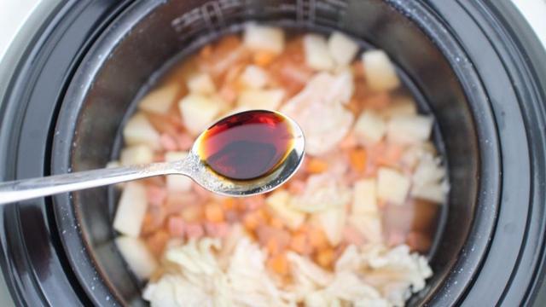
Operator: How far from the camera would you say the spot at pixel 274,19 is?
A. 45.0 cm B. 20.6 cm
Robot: A.
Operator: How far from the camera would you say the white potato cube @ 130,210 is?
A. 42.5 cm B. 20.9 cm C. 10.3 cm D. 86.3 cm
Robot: A.
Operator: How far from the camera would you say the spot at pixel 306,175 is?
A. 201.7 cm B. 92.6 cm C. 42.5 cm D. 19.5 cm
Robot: C.
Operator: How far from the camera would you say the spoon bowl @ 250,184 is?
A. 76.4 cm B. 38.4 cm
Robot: B.
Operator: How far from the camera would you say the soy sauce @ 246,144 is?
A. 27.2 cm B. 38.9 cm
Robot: B.
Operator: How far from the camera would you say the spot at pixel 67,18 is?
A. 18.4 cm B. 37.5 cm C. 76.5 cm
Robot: B.
